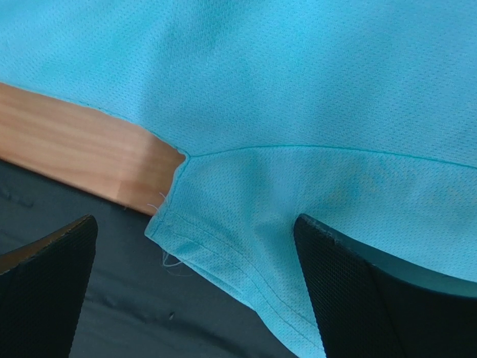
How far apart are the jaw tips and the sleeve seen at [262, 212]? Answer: 1.1 inches
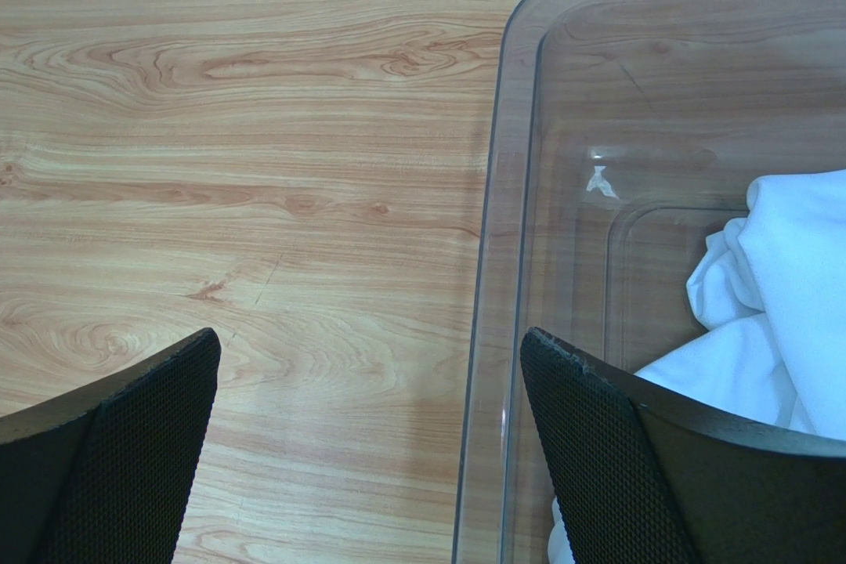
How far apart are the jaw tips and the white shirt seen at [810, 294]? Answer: 6.9 inches
